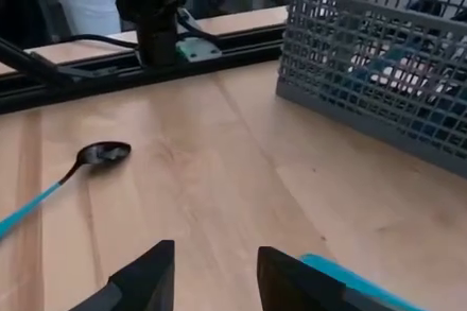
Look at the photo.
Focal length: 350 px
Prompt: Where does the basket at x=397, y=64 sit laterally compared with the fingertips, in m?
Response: right 0.188

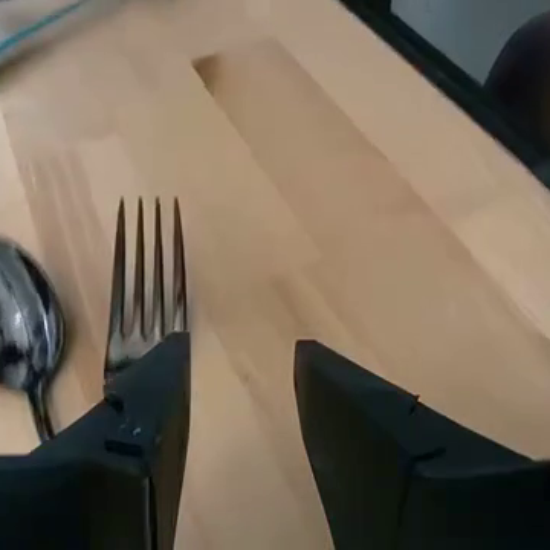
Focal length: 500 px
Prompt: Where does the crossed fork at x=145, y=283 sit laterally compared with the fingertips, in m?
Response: left 0.031

